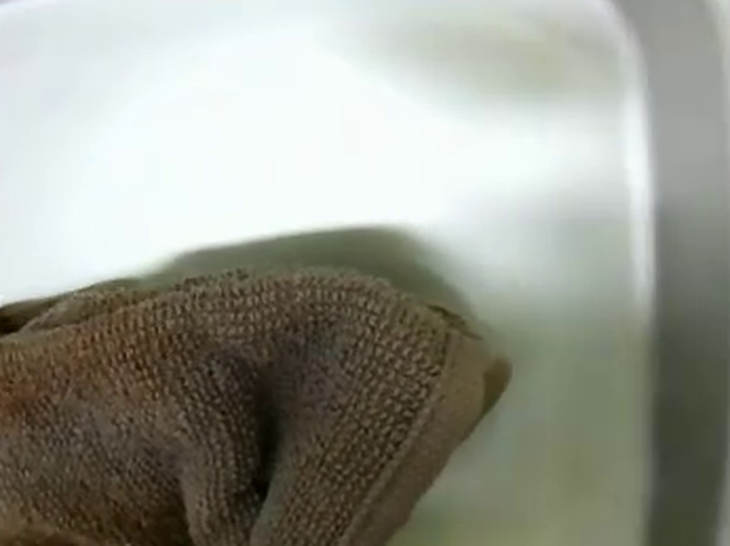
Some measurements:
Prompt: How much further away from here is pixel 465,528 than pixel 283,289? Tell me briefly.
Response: By about 1.4 in.

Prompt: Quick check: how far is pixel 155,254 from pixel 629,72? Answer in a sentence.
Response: I get 3.8 in.

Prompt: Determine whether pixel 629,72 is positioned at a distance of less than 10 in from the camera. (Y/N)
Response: Y

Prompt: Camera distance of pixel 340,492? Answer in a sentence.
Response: Pixel 340,492 sits about 4.3 in away.

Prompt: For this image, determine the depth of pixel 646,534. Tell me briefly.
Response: 5.8 in, roughly.

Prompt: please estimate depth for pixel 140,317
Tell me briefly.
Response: 4.6 in.

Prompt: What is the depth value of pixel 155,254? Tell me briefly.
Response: 5.9 in from the camera.

